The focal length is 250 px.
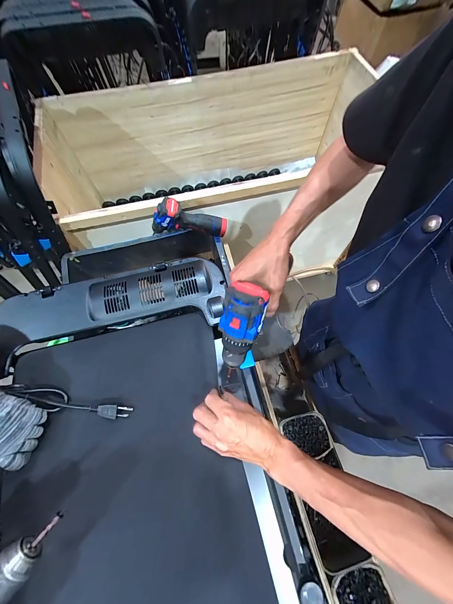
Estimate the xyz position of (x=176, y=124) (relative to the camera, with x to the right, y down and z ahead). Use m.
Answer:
(-0.219, -0.780, 1.077)

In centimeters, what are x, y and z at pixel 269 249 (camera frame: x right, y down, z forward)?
(6.3, -7.7, 35.9)

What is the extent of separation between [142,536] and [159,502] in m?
0.046

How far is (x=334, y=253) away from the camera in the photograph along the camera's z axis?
1.274 metres

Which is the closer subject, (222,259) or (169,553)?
(169,553)

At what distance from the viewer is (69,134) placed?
3.302 feet

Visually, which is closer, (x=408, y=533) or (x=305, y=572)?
(x=408, y=533)

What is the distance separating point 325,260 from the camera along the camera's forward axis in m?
1.316

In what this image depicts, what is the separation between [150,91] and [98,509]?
4.129 ft

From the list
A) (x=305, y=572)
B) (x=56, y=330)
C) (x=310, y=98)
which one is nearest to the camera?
(x=305, y=572)

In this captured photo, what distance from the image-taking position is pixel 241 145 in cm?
124.4

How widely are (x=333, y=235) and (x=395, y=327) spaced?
97.3 cm

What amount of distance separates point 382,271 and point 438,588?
0.307 meters

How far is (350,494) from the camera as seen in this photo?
29.7cm

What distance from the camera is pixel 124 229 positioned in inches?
30.57

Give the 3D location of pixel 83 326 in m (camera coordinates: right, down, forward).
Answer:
(-0.277, 0.047, 0.474)

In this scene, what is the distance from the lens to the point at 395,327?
0.281 metres

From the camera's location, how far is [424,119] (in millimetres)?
213

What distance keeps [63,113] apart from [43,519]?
1.226 meters

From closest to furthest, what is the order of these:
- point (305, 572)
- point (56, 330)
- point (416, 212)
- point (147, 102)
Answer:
point (416, 212) < point (305, 572) < point (56, 330) < point (147, 102)

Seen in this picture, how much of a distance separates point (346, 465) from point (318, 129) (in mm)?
1721

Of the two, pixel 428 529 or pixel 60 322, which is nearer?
pixel 428 529

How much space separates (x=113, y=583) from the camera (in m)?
0.361
